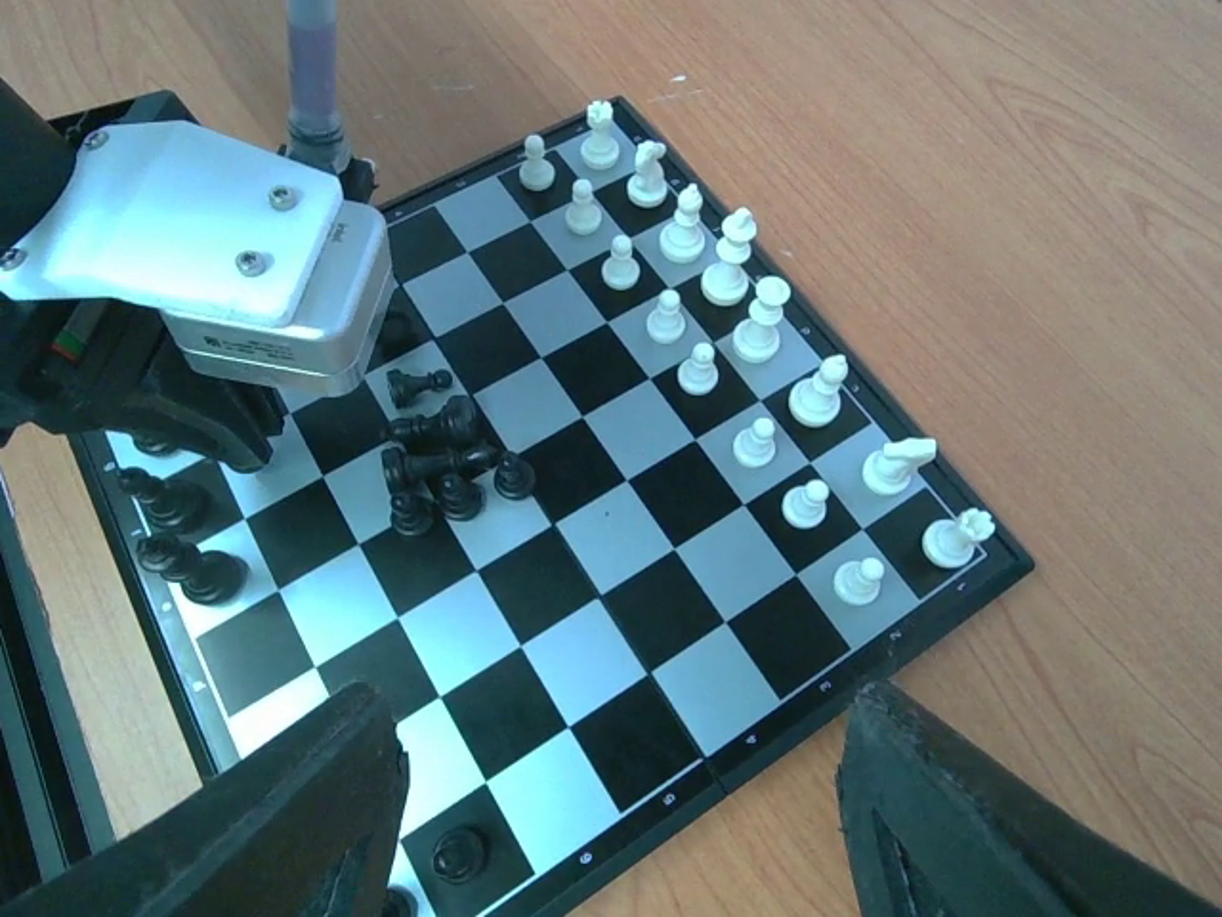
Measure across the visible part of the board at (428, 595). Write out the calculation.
Physical size ≈ 28.3 cm
Endpoints: (200, 765), (815, 310)
Size in pixels = √((815 - 200)² + (765 - 310)²) = 765 px
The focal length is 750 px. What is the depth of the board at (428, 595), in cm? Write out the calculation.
Depth = focal length × physical size / size in pixels = 750 × 28.3 / 765 = 27.7 cm
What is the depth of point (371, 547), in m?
0.271
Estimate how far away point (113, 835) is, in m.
0.248
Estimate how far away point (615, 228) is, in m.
0.329
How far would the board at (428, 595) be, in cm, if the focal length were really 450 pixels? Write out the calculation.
Depth = focal length × physical size / size in pixels = 450 × 28.3 / 765 = 16.6 cm
